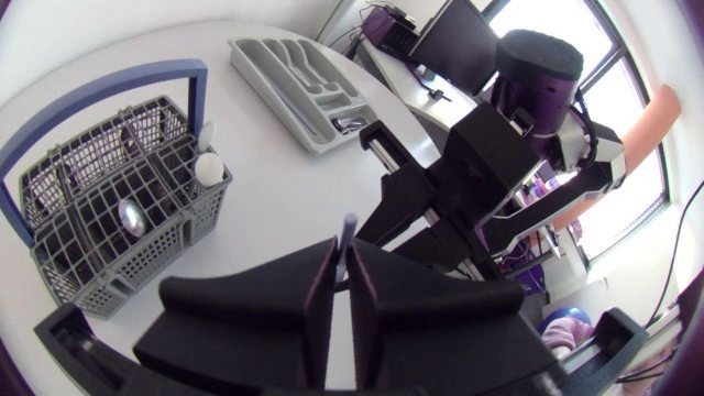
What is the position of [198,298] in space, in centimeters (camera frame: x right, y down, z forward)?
(-2.7, 2.3, 3.8)

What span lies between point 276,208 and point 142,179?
22.3 centimetres

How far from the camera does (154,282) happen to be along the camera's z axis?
0.218m

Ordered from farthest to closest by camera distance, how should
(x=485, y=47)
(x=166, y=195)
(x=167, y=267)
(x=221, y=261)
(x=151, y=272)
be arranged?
(x=485, y=47)
(x=221, y=261)
(x=167, y=267)
(x=151, y=272)
(x=166, y=195)

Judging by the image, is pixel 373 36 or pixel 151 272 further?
pixel 373 36

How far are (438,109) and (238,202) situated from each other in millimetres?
1099

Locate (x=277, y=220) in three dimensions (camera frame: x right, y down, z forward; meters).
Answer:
(-0.096, 0.062, 0.364)

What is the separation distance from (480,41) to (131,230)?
1526 millimetres

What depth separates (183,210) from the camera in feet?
0.593

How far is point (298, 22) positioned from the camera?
3.378 ft

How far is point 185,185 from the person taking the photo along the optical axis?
194mm

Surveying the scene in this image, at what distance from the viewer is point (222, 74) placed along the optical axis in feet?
1.565

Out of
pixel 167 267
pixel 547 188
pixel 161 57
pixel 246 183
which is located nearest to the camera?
pixel 167 267

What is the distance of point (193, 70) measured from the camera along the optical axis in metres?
0.158

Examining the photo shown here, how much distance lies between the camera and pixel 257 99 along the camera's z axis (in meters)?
0.491

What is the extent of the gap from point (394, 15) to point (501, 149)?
1.351 metres

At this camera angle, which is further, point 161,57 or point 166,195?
point 161,57

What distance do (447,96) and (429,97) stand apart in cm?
32.3

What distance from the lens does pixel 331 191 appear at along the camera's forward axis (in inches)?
17.97

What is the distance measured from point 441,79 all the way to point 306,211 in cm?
166.1

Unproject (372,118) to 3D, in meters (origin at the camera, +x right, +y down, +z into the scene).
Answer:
(0.083, -0.166, 0.658)

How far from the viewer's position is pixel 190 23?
53.0cm

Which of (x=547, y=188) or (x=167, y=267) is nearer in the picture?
(x=167, y=267)
